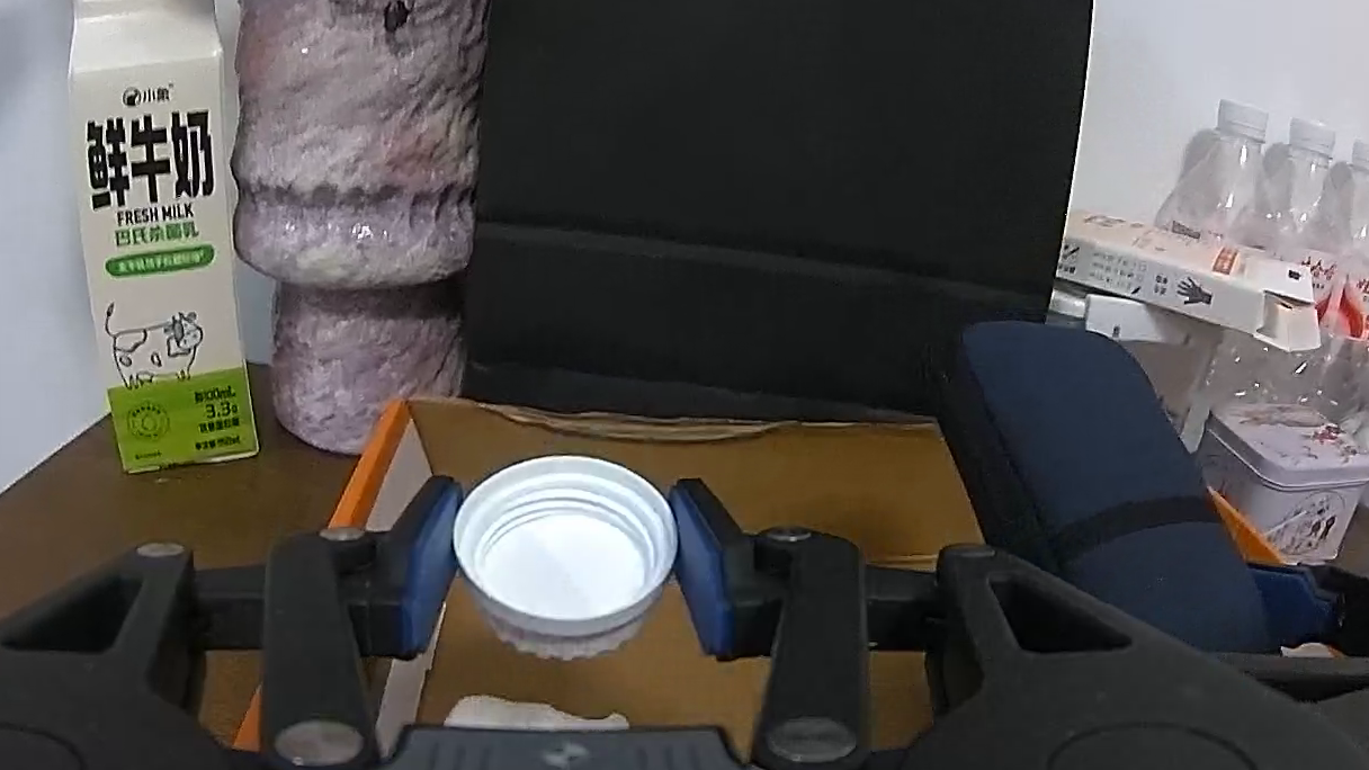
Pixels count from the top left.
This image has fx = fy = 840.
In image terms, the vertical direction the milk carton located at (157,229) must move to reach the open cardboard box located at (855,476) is down.
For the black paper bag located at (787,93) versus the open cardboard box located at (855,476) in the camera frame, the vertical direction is up.
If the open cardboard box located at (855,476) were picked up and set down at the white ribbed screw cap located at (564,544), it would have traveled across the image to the left.
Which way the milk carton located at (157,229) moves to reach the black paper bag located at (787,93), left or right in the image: right.
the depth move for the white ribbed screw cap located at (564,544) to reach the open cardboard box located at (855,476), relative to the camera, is farther
